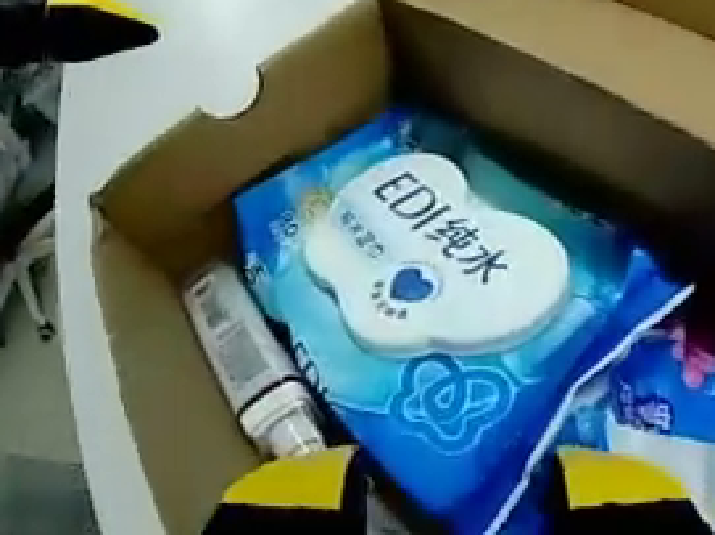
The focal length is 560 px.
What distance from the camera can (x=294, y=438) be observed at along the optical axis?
18.2 cm

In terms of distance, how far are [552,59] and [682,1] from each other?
151 millimetres

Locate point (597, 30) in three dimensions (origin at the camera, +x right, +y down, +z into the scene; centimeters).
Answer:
(9.7, -9.7, 19.8)

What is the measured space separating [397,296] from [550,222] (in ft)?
0.187

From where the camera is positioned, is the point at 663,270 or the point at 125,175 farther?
the point at 125,175

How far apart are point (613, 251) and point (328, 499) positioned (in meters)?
0.113

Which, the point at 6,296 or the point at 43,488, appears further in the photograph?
the point at 6,296

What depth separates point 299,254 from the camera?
0.727 feet

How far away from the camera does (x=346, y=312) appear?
185 mm

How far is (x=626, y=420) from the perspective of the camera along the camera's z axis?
0.120 meters

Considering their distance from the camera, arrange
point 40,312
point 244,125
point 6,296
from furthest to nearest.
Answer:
1. point 6,296
2. point 40,312
3. point 244,125

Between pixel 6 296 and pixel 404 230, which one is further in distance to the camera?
pixel 6 296

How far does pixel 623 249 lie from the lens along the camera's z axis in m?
0.152

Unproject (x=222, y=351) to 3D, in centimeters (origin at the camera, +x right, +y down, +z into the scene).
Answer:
(-5.3, 3.3, 21.2)

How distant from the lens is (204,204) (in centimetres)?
23.5

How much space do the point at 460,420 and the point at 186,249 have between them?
148 mm

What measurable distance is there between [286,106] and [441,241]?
0.091 m

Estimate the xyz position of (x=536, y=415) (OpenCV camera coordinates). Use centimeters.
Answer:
(4.7, 4.1, 14.0)

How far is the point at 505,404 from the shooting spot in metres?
0.150

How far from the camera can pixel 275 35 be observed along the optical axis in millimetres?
449

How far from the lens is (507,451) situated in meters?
0.140

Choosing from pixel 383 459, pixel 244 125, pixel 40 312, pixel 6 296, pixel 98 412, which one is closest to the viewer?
pixel 383 459

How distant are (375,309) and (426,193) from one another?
2.23 inches
